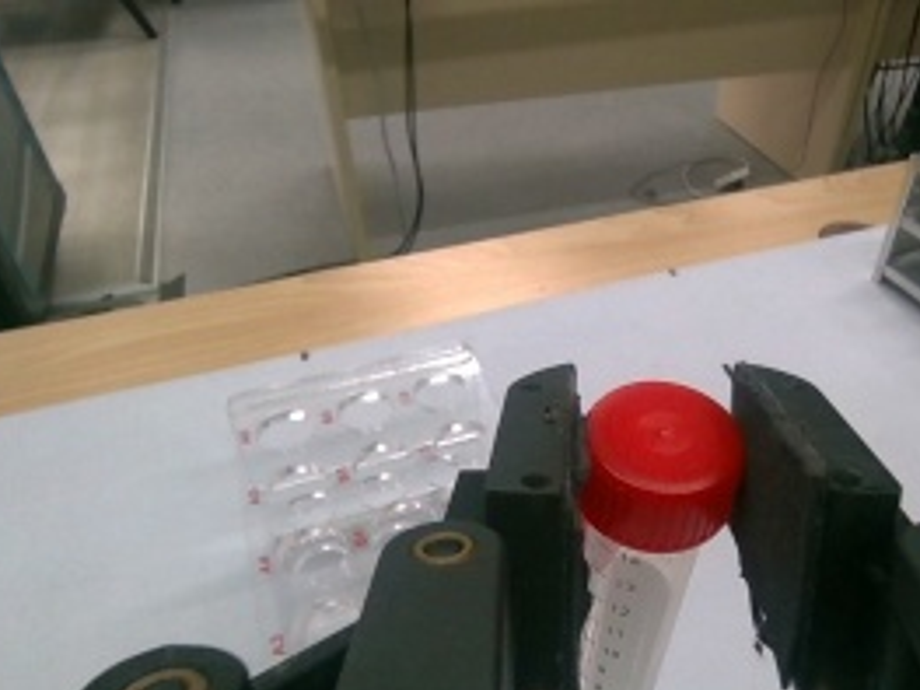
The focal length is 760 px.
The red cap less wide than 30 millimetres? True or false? True.
